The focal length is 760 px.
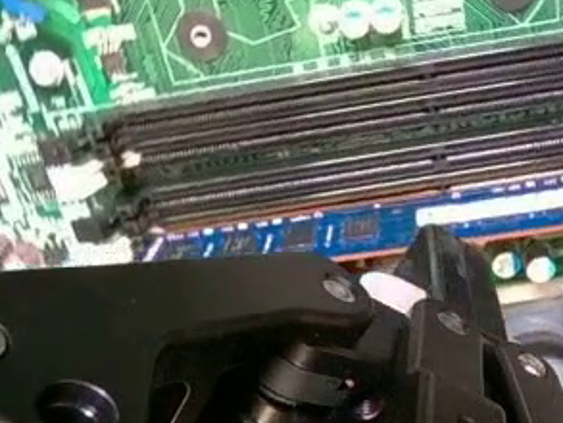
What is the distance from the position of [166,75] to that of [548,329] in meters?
0.133

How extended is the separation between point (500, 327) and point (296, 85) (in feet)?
0.282

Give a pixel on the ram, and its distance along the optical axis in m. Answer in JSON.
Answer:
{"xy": [377, 227], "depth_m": 0.179}

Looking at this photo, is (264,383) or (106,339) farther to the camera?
(264,383)

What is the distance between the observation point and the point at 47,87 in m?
0.203

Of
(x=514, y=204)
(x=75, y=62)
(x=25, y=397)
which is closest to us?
(x=25, y=397)

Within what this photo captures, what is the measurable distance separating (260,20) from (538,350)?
13.0 cm

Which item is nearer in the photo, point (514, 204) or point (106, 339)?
point (106, 339)

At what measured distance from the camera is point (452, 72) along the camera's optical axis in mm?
185

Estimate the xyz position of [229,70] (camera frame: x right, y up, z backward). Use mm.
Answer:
(-12, 34, -196)

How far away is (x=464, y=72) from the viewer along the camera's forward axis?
18.5cm

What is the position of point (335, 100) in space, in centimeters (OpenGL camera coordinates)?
(1.4, 2.7, -19.1)

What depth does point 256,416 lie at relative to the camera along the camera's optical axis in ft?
0.346

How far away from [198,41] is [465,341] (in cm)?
10.8

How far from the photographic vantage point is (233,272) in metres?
0.105

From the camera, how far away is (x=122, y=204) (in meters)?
0.202

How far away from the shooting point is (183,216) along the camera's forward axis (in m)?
0.207

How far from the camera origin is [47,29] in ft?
0.648
